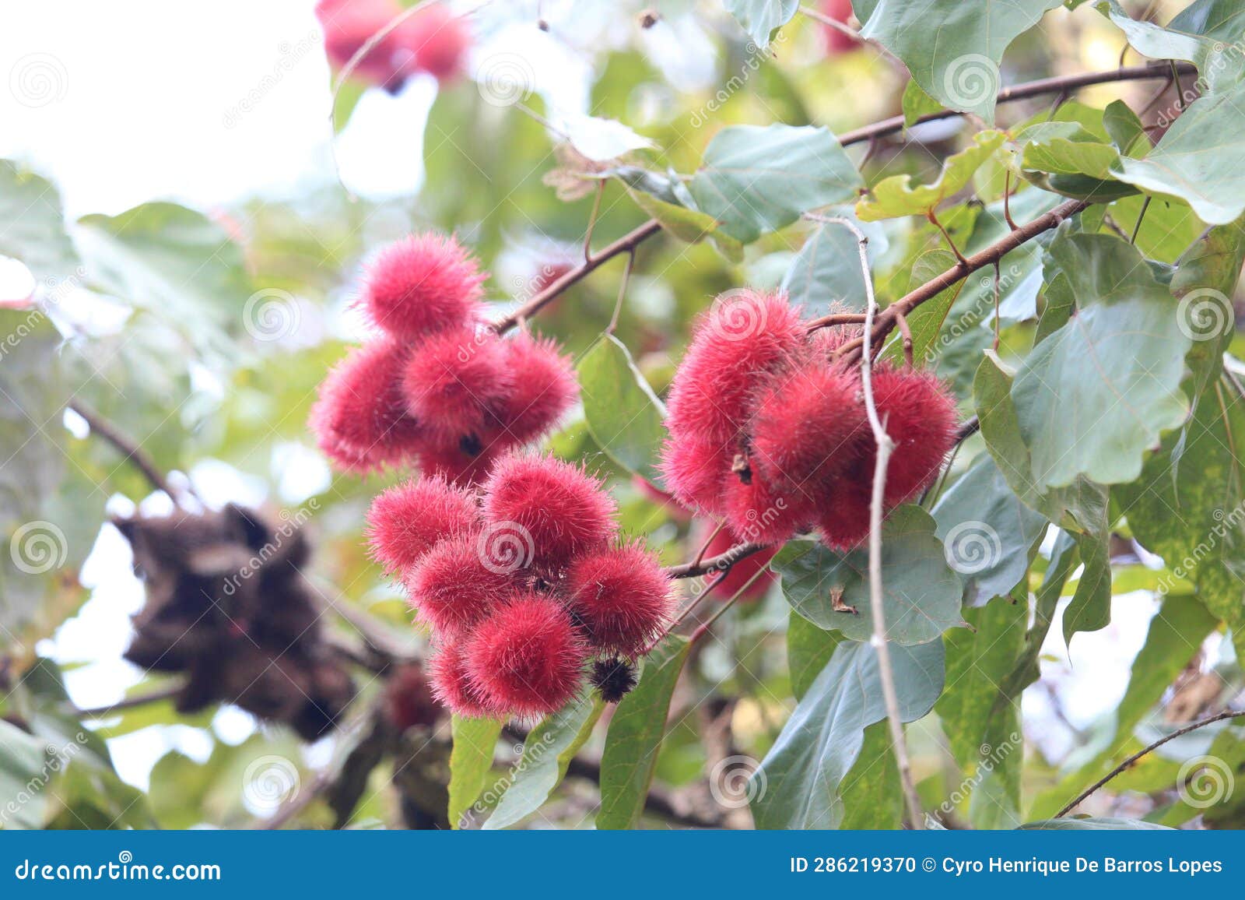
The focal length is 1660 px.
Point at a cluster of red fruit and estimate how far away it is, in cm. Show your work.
Pixel: (522, 586)
Opposite edges: (380, 497), (634, 655)
Size in the image = sqrt((634 - 380)**2 + (655 - 497)**2) = 299 px
Physical size ~ 8.5 cm
Depth = focal length * physical size / size in the image = 1660 * 8.5 / 299 = 47.2 cm
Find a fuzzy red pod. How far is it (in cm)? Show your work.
Pixel: (731, 363)
Opposite edges: (678, 437), (780, 294)
Size in the image = sqrt((780 - 678)**2 + (437 - 294)**2) = 176 px
Physical size ~ 4.9 cm
Depth = focal length * physical size / size in the image = 1660 * 4.9 / 176 = 46.2 cm
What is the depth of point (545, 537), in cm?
47.4
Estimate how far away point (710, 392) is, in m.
0.46
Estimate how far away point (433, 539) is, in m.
0.48
